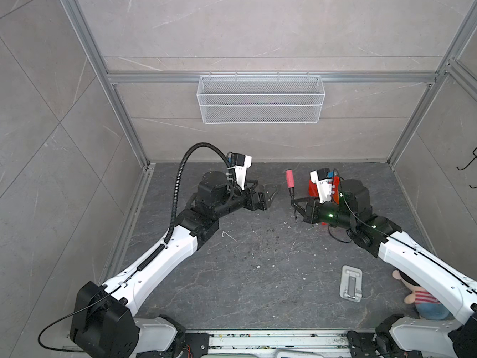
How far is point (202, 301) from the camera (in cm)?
83.5
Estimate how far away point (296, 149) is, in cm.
122.3
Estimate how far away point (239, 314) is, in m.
0.812
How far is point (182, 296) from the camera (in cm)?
84.7
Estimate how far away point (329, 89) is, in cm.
98.7
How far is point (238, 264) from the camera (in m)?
0.912
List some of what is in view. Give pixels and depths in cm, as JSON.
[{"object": "clear plastic holder", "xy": [350, 287], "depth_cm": 84.8}]
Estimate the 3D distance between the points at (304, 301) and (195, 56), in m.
0.896
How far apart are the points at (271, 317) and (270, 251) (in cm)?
22.0
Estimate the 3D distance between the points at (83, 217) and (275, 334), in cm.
70.8
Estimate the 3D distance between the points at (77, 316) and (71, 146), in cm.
55.5
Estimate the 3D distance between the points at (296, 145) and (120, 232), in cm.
84.1
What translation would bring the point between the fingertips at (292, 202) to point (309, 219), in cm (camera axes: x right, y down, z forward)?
3.1, 3.9, -9.5
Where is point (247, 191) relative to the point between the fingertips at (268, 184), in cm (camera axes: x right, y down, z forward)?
-5.8, 1.9, -8.9
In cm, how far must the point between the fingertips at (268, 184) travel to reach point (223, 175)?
18.4
